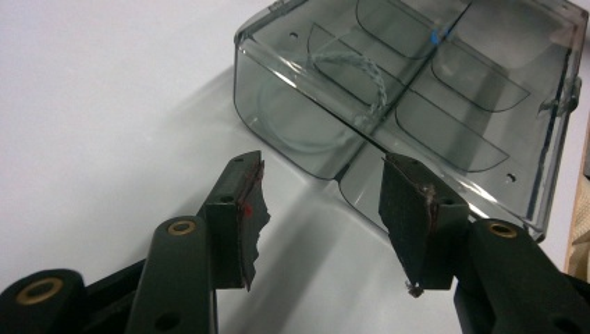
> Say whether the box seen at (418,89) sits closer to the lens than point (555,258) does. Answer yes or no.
No
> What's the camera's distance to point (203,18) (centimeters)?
18.2
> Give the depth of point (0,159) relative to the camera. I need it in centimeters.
11.8
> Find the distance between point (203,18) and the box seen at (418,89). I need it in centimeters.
14.0
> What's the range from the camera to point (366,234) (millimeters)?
137
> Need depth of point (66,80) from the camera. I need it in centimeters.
14.1
